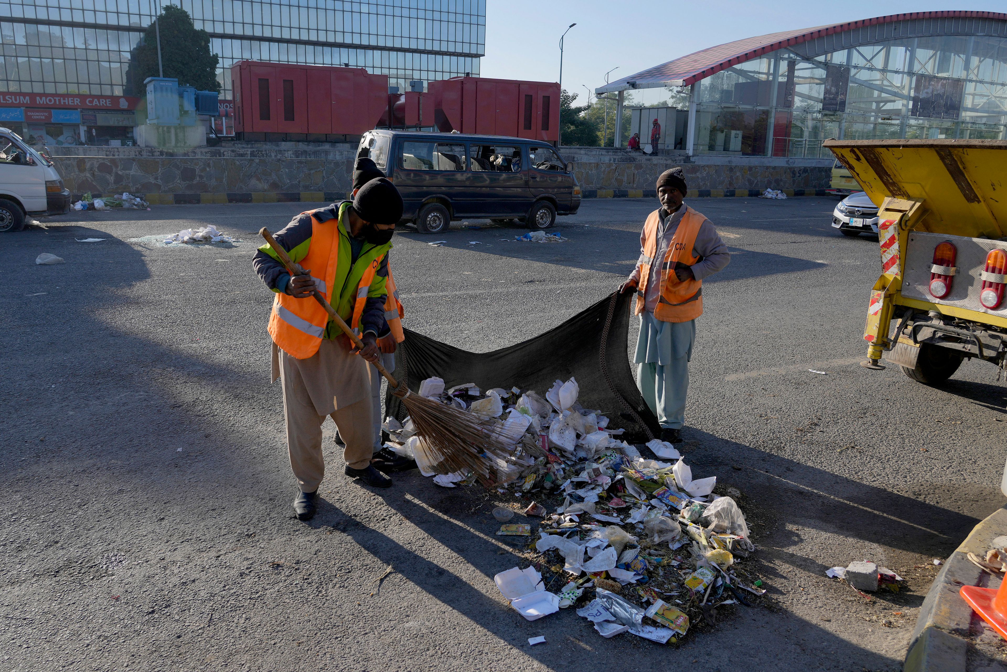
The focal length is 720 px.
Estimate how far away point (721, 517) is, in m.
3.457
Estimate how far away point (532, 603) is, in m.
2.922
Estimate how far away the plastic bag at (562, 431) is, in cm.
418.8
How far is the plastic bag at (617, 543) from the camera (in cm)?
328.9
